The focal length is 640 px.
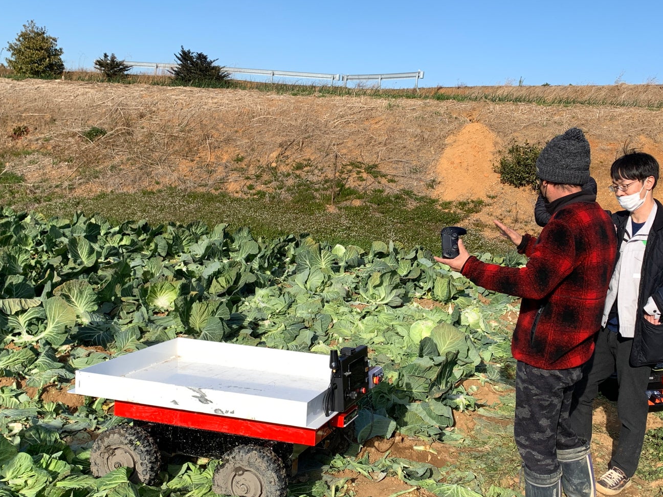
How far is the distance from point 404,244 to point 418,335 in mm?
8848

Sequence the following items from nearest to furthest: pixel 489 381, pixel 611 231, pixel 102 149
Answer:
pixel 611 231 < pixel 489 381 < pixel 102 149

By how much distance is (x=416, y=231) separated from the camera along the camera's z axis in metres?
17.7

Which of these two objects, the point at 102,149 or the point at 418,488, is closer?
the point at 418,488

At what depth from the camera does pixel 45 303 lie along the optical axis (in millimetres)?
6120

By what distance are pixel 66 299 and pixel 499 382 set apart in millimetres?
4280

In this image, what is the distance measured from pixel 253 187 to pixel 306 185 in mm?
1865

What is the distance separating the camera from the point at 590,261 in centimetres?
305

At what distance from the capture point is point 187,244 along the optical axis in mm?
9585

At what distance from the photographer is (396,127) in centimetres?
2428

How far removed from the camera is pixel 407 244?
15.3m

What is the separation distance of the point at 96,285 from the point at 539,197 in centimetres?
506

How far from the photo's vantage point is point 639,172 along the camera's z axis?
3.67m

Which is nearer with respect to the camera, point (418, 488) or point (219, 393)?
point (219, 393)

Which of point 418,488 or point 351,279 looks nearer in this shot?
point 418,488

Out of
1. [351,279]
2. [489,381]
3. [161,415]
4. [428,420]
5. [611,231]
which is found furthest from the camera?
[351,279]

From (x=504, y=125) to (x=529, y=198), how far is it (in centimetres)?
410

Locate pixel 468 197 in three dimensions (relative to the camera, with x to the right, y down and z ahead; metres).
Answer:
(4.45, -1.65, 20.62)

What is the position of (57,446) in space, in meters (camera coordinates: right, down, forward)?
(-1.68, 1.22, 4.04)

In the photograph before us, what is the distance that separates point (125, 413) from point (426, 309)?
4192mm

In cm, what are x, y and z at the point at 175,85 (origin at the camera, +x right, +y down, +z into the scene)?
(-689, -726, 2983)

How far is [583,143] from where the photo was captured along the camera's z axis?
3.12 meters

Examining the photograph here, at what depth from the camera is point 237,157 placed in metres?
24.0
